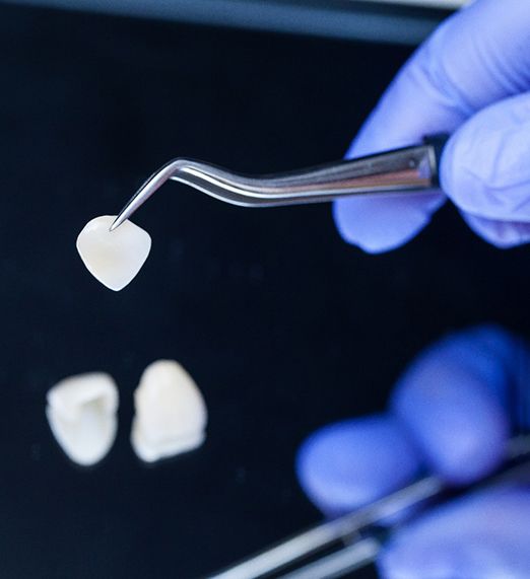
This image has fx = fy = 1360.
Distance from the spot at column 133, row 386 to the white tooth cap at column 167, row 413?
approx. 0.6 centimetres
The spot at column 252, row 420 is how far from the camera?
approx. 17.5 centimetres
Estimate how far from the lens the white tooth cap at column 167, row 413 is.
approx. 17.1 centimetres
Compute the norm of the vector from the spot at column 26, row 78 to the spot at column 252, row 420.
approx. 5.3 centimetres
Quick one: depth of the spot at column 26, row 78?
approx. 17.6 centimetres
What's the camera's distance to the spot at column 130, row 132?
approx. 17.6 centimetres
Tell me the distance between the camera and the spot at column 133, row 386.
approx. 17.3 centimetres
